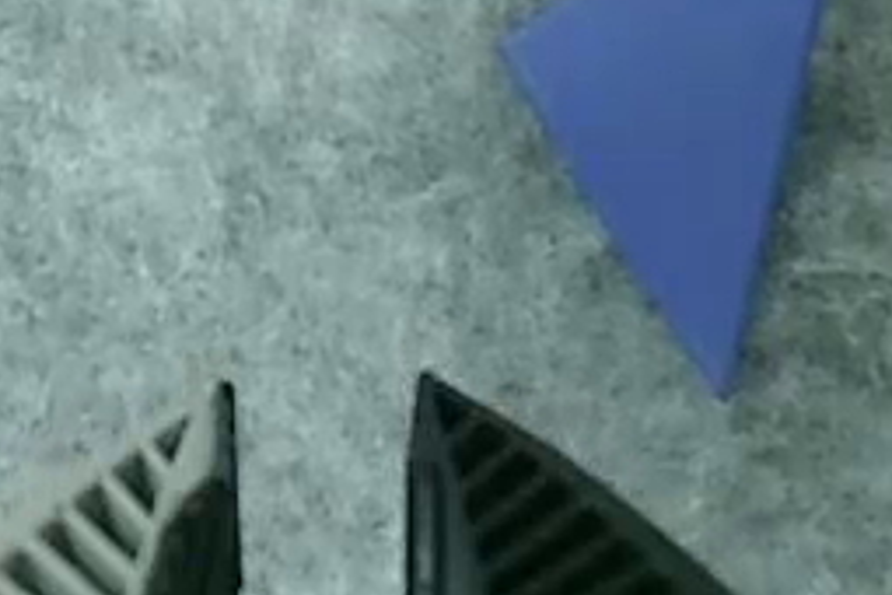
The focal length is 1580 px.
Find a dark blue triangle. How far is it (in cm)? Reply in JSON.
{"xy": [666, 78], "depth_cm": 17.6}
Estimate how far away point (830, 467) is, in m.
0.185
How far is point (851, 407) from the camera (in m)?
0.185
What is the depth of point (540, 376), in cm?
18.6
